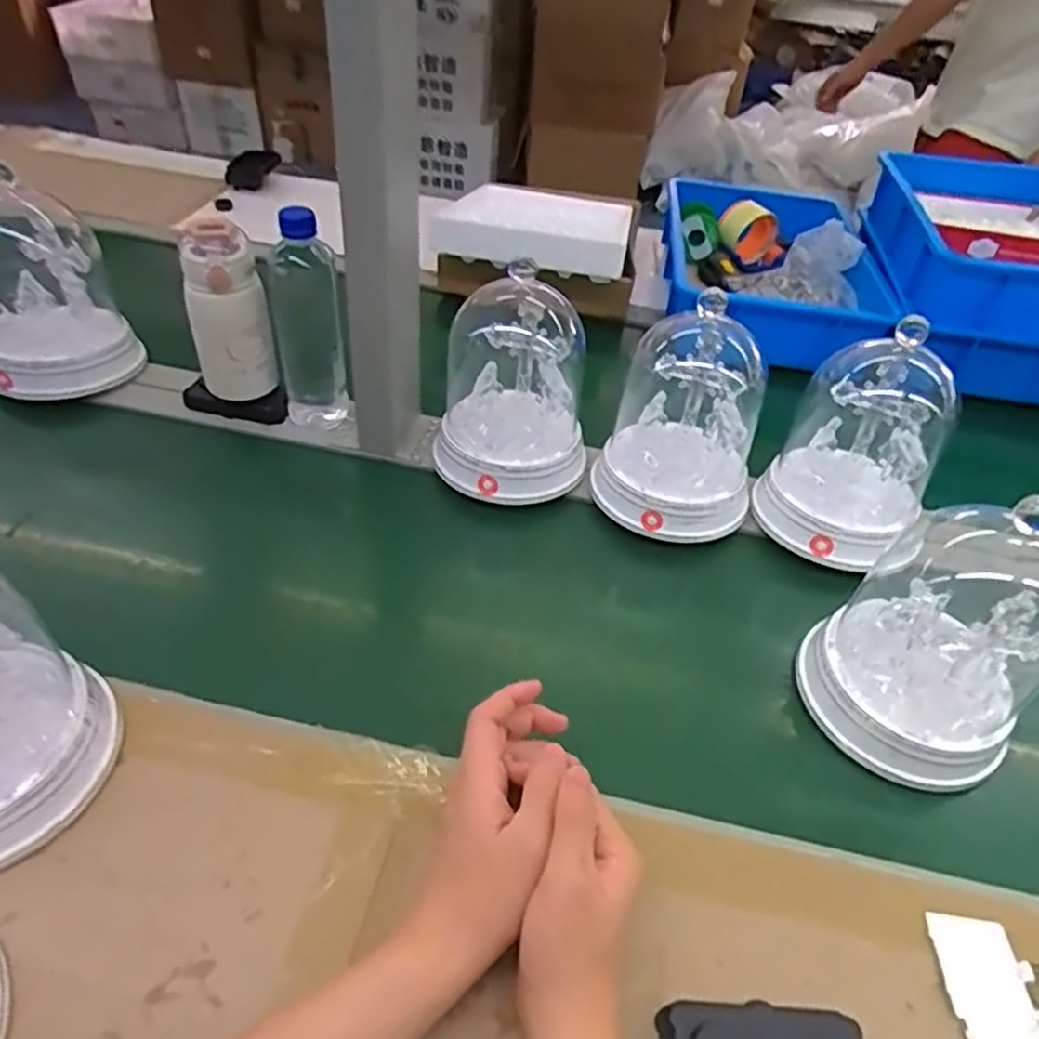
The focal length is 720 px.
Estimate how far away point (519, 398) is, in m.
0.611
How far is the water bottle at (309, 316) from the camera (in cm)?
69.8
